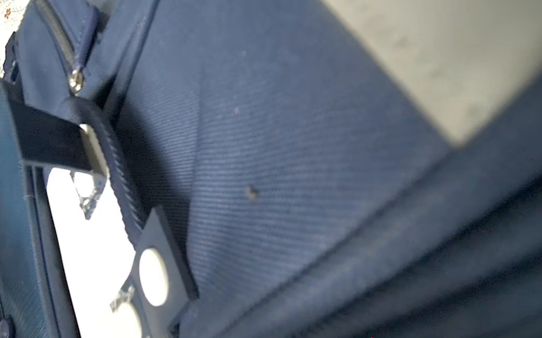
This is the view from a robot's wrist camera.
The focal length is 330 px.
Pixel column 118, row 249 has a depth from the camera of 10.6 cm.
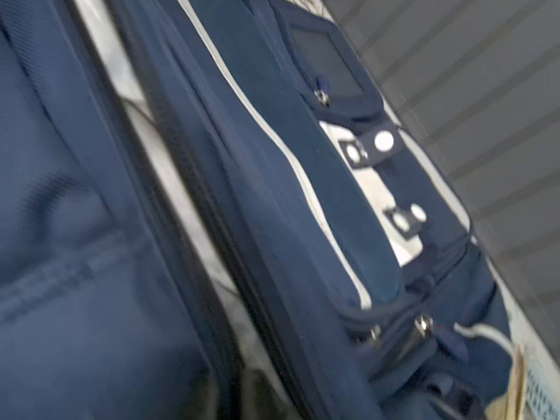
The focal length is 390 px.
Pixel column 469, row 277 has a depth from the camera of 31.6 cm.
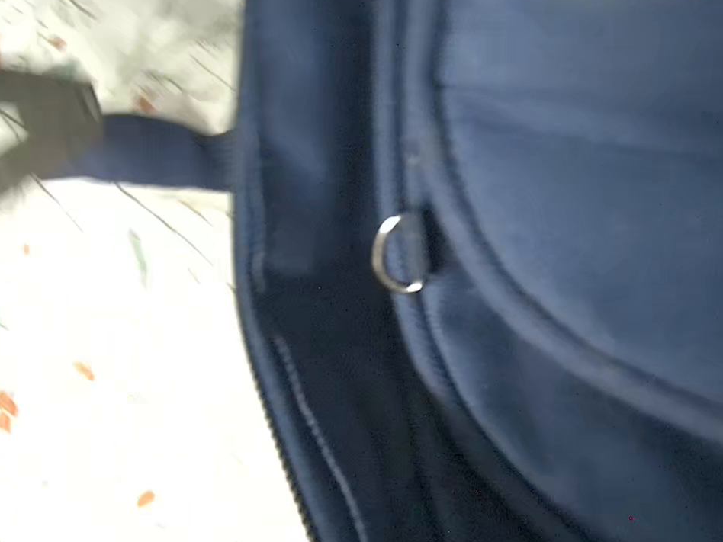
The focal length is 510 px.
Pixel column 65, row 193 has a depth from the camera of 21.9 cm.
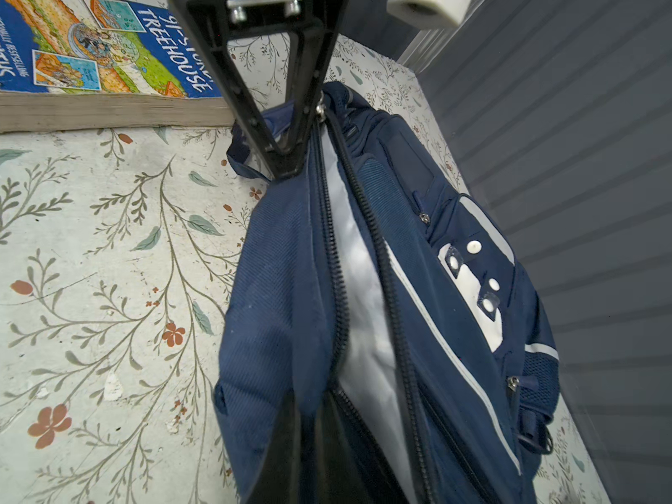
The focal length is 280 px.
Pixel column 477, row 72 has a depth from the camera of 60.2 cm.
